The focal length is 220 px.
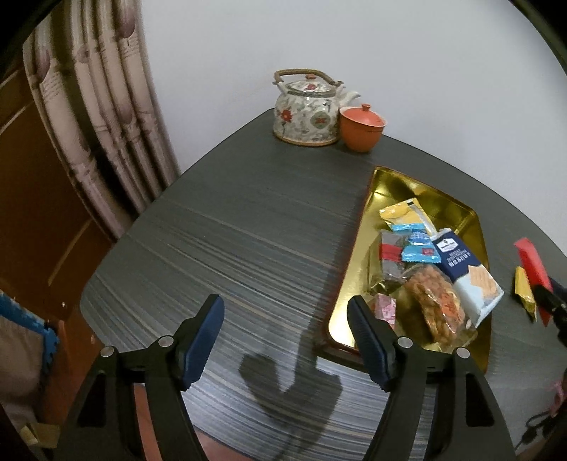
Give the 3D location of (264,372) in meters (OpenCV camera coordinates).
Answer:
(-0.017, 0.115, 0.164)

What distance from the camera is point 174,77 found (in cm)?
50.4

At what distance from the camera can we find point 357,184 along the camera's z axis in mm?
312

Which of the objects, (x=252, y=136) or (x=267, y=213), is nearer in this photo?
(x=267, y=213)

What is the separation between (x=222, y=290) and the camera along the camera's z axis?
0.686ft

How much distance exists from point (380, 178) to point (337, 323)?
20.2 cm

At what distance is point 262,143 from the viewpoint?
37.6 centimetres

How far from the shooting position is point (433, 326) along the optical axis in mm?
147

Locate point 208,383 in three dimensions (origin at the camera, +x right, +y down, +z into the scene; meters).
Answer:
(-0.066, 0.126, 0.154)

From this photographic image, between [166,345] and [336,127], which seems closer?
[166,345]

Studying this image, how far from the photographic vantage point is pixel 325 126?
34.1 centimetres

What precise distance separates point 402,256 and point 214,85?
0.644m

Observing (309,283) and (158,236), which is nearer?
(309,283)

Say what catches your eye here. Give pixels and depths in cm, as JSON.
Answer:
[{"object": "orange lidded cup", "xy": [361, 128], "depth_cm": 31.3}, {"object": "teapot", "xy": [307, 110], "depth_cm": 31.9}]

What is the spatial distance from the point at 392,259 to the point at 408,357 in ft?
0.475

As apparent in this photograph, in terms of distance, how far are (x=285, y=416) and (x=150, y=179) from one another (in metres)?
0.935

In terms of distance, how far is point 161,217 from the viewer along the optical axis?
265 mm

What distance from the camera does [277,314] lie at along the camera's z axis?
197mm
